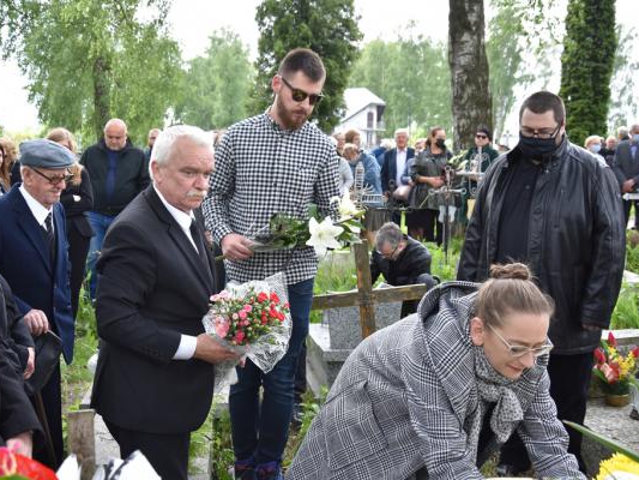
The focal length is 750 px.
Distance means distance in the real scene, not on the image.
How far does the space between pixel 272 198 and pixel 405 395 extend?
1.40 metres

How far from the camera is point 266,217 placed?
354 cm

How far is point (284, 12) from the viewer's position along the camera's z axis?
42.1 m

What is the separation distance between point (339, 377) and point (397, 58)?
67.6 m

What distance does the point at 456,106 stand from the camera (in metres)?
12.0

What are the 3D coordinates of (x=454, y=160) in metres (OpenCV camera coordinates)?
(1.80, -1.06, 9.94)

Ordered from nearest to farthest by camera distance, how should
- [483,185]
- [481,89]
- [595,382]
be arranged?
[483,185], [595,382], [481,89]

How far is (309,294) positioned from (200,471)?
993 mm

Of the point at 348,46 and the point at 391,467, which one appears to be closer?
the point at 391,467

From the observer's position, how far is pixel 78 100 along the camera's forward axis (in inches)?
803

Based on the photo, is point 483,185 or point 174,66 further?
point 174,66

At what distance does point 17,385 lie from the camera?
2211 millimetres

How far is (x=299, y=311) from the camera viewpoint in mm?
3589

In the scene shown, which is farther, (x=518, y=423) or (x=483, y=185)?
(x=483, y=185)

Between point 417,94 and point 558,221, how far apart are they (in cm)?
6608

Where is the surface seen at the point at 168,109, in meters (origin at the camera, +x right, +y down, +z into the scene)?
(-4.04, -3.48, 20.10)

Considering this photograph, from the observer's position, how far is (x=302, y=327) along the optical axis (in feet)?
11.9

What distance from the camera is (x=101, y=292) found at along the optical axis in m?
2.38

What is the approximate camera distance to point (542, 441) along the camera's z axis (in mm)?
2523

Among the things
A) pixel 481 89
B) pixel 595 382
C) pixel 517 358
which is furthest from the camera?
pixel 481 89

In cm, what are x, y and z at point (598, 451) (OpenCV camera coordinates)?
(149, 113, 399)

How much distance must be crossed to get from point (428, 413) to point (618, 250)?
5.39ft

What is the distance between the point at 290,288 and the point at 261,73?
39548 millimetres
